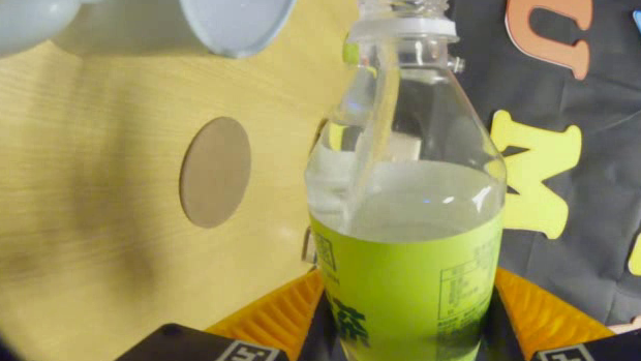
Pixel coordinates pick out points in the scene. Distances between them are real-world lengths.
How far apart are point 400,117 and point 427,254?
1.68 inches

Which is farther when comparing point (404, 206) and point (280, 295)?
point (280, 295)

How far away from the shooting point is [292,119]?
49.6cm

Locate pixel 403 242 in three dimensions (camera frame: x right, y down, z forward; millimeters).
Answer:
(20, 19, 82)

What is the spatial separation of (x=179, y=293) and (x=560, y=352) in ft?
1.059

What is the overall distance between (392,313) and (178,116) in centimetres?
24.1

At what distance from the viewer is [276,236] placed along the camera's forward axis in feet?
1.763

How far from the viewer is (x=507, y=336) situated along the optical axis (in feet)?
0.274

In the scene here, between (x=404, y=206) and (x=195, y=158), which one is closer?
(x=404, y=206)

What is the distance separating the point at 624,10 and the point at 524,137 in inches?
25.13

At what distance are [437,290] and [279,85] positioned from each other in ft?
1.301

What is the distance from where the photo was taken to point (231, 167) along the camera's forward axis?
36.9 centimetres

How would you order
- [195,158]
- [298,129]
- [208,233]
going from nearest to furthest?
[195,158]
[208,233]
[298,129]

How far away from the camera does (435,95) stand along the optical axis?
85 millimetres

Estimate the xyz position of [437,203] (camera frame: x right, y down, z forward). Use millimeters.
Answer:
(30, 7, 82)

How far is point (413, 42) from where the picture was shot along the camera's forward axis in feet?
0.276

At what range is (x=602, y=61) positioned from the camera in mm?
634

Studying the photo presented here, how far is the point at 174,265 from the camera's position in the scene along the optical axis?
288 mm

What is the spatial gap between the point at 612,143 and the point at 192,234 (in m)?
1.027

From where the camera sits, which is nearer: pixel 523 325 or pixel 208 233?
pixel 523 325

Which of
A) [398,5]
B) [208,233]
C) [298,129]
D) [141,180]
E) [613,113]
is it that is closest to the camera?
[398,5]

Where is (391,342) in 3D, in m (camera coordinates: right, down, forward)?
(0.019, 0.064, 0.099)

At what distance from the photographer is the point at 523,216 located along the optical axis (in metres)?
0.757
